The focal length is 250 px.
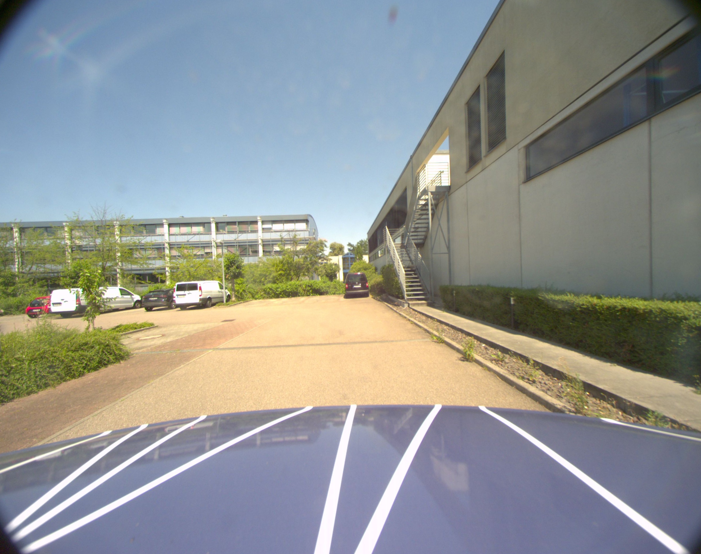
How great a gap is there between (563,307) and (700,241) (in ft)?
5.72

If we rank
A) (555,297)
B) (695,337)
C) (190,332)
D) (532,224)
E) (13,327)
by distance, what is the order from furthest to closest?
1. (13,327)
2. (190,332)
3. (532,224)
4. (555,297)
5. (695,337)

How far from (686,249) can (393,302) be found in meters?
10.3

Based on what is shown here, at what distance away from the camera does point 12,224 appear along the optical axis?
32194mm

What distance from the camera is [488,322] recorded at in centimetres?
641

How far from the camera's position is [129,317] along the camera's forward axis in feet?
50.4

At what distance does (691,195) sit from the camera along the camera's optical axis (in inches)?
135

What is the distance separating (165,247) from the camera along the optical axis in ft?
106

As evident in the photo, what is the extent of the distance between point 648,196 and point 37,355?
10339 millimetres

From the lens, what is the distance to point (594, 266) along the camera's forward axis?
4826 millimetres

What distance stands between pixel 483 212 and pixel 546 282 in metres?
3.50

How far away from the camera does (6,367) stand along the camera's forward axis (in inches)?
157

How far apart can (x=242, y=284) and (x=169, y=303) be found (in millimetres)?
6499

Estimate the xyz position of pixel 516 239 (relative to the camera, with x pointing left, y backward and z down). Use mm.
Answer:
(-4675, -6999, -1054)

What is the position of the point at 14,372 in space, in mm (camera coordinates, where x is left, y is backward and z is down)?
(5299, -4008, 1504)

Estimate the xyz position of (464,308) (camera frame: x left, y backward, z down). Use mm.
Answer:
(-3510, -7648, 980)

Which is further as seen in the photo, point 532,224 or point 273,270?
point 273,270

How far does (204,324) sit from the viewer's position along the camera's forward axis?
1129cm

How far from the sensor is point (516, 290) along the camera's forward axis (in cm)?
705

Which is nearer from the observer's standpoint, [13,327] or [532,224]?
[532,224]

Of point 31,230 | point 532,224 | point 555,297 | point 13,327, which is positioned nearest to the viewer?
point 555,297

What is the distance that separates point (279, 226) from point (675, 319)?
112ft

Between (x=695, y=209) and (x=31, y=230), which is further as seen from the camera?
(x=31, y=230)
